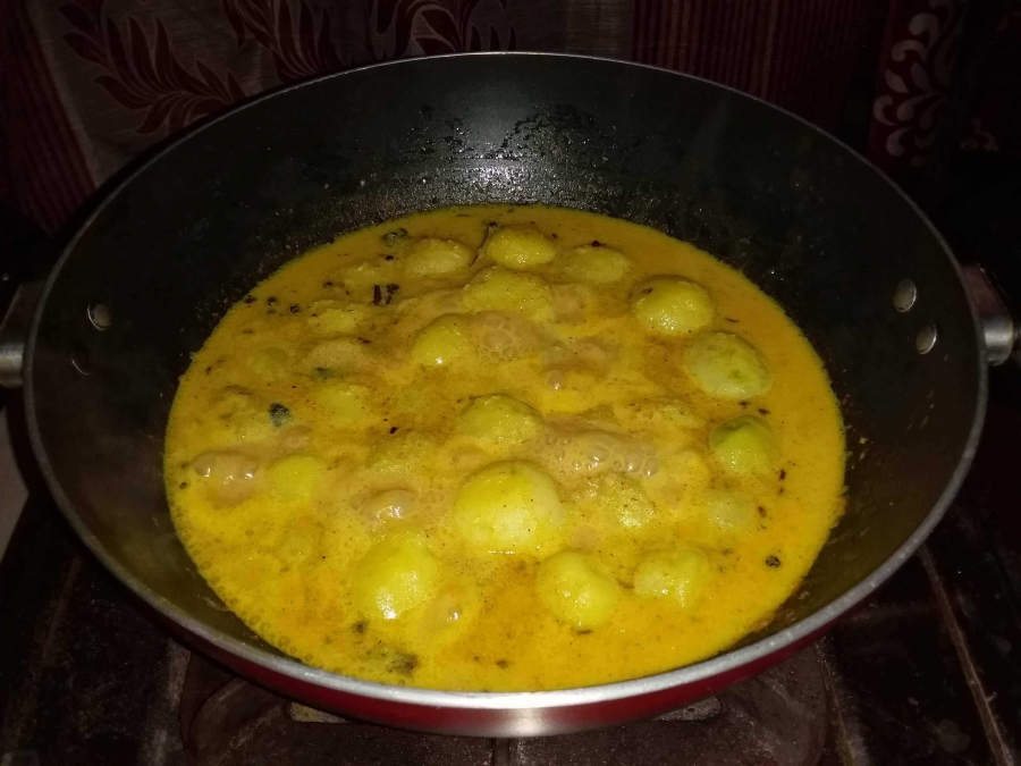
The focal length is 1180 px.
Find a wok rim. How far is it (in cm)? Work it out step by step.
Position in the image: (507, 698)
Opposite edges: (31, 439), (943, 507)
Apparent size = √((943 - 31)² + (507 - 439)²) = 915 px
True size ≈ 24.8 cm
Depth = focal length · true size / apparent size = 1180 · 24.8 / 915 = 32.0 cm
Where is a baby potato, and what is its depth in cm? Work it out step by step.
Position in the image: (507, 508)
Opposite edges: (453, 513), (560, 505)
Apparent size = √((560 - 453)² + (513 - 505)²) = 107 px
True size ≈ 3.8 cm
Depth = focal length · true size / apparent size = 1180 · 3.8 / 107 = 41.9 cm
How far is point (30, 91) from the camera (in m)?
0.51
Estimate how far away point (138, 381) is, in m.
0.45
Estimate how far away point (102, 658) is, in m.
0.41
